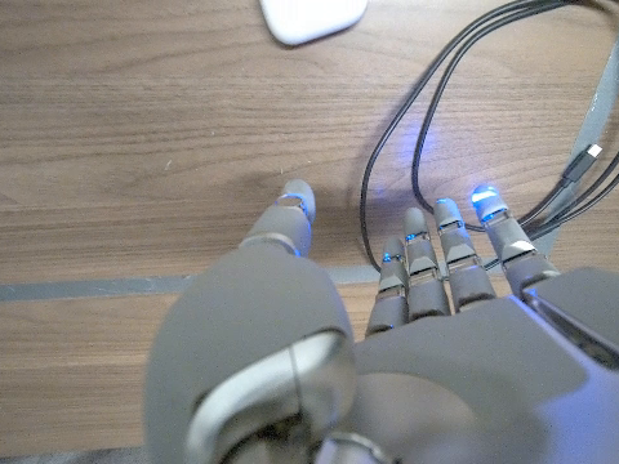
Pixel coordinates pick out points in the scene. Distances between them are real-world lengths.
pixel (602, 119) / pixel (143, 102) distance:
13 inches.
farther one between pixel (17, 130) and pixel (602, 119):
Pixel (17, 130).
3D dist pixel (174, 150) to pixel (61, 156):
3 inches.
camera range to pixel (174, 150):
9 inches.
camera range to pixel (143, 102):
8 inches.
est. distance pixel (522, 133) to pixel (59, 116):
13 inches.
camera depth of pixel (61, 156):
9 inches.
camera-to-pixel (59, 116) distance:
9 inches.
